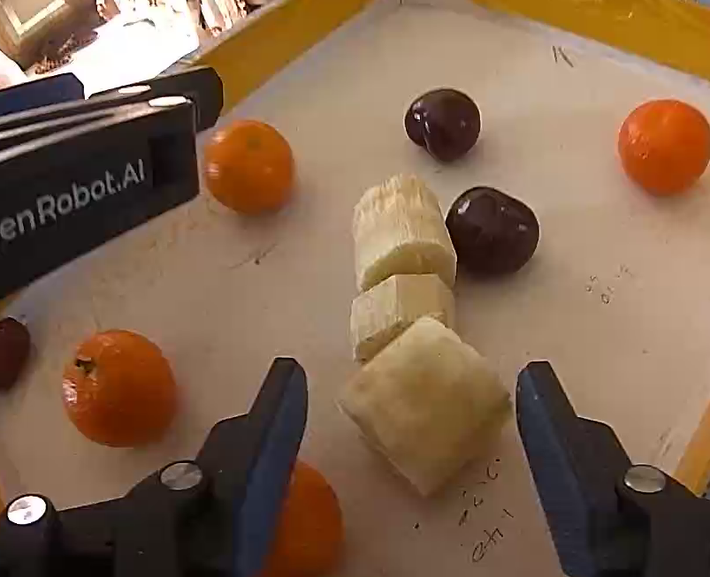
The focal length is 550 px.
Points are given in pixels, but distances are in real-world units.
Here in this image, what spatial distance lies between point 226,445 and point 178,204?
0.146 feet

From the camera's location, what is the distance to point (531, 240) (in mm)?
159

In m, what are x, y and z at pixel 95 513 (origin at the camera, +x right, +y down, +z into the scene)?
(-0.043, 0.038, 0.077)

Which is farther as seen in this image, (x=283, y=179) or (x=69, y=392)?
(x=283, y=179)

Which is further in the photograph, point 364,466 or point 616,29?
point 616,29

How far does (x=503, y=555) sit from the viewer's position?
0.12m

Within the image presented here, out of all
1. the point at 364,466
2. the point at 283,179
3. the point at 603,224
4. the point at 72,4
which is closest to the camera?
the point at 364,466

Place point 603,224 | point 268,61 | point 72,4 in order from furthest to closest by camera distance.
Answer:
1. point 72,4
2. point 268,61
3. point 603,224

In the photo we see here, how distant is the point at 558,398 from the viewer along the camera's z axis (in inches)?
3.89

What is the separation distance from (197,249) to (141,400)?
0.07 metres

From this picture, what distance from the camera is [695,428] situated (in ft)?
0.41

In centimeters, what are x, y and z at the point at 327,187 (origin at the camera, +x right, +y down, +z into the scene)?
(-1.1, -3.9, 20.7)

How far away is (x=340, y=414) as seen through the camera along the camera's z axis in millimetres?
157

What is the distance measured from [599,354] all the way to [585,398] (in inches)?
0.58

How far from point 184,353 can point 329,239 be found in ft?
0.21

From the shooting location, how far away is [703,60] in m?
0.18

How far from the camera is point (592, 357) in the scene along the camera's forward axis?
0.483ft

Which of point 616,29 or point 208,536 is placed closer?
point 208,536

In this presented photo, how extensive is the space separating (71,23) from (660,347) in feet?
10.47

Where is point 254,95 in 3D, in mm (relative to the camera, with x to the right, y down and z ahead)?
(-49, -90, 243)

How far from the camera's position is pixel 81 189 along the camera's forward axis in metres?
0.07

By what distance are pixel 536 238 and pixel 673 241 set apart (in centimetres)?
5.1

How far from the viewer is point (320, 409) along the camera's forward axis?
6.28 inches
